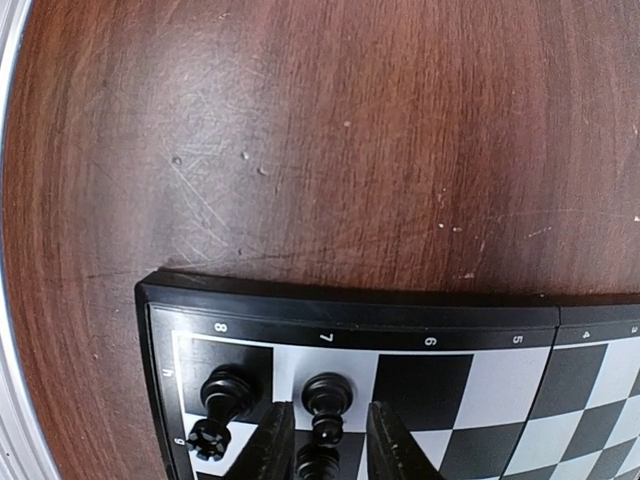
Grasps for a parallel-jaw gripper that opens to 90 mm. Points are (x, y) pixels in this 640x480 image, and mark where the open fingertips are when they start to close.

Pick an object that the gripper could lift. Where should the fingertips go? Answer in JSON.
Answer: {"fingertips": [[161, 392], [293, 413]]}

